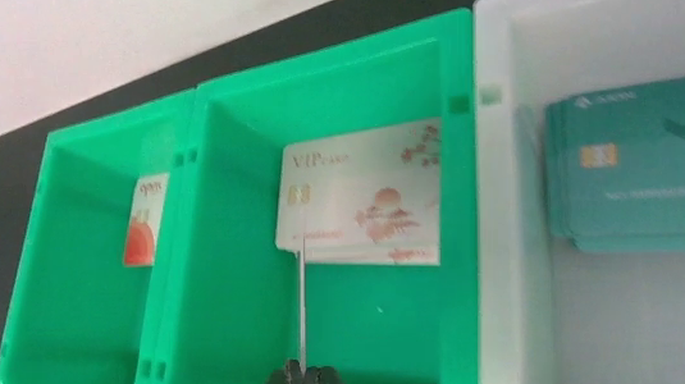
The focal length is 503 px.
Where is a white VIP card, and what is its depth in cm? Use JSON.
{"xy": [364, 210], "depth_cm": 22.4}
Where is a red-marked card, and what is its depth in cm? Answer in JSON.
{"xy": [143, 238], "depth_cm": 30.8}
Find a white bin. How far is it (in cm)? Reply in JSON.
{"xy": [504, 297], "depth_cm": 12.7}
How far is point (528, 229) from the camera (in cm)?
14.4
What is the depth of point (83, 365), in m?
0.29
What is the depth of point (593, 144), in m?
0.17
